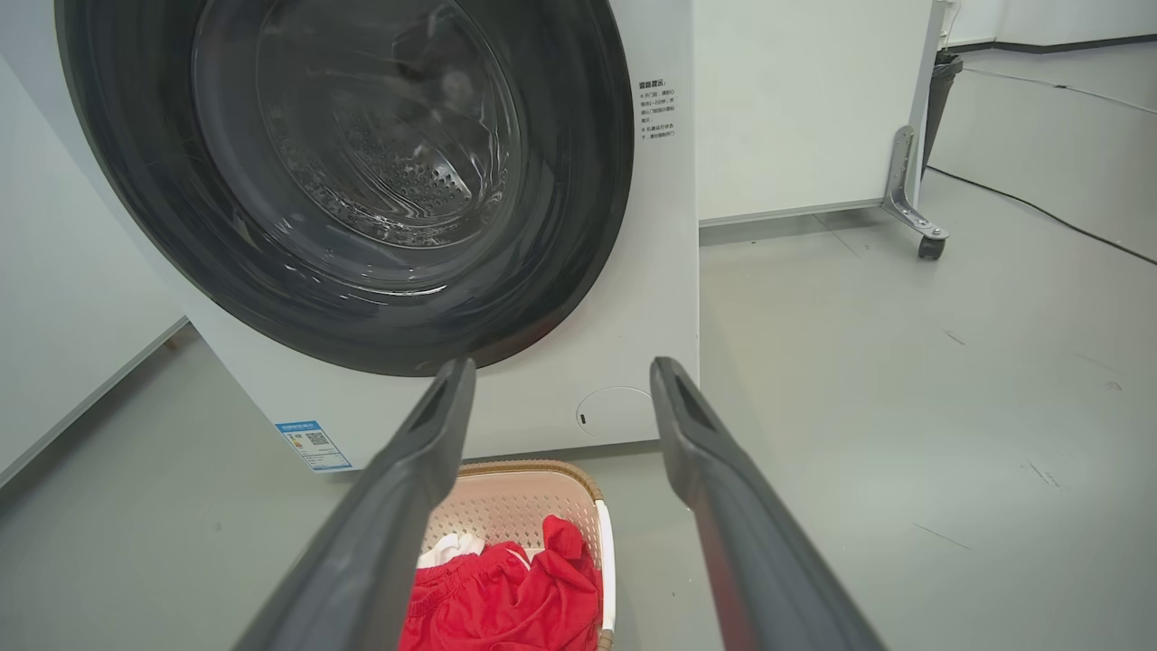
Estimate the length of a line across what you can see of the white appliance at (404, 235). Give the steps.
Physical size ≈ 59.8 cm
Opposite edges: (131, 235), (697, 235)
Size in pixels = 697 - 131 = 566 px
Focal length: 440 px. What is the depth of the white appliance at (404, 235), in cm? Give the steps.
Distance from the camera = focal length * physical size / size in pixels = 440 * 59.8 / 566 = 46.5 cm
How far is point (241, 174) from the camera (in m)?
0.438
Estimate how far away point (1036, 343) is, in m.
0.691
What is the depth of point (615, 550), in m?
0.542
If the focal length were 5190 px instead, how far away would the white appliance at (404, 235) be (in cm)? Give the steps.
Distance from the camera = focal length * physical size / size in pixels = 5190 * 59.8 / 566 = 548.3 cm
